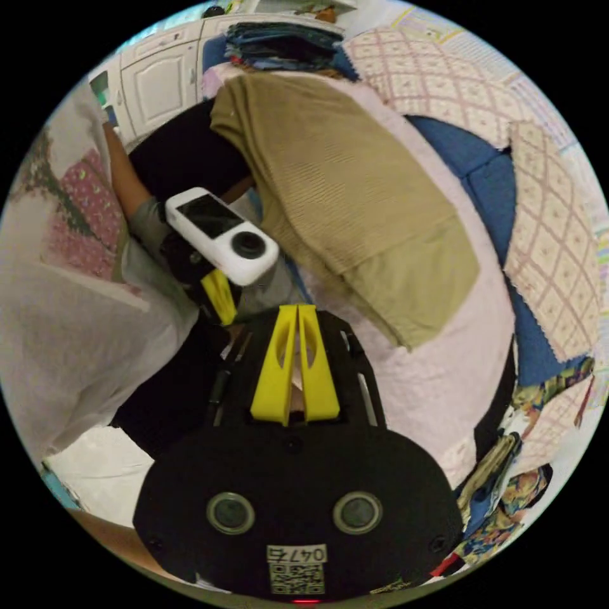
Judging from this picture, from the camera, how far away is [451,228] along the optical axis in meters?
0.208
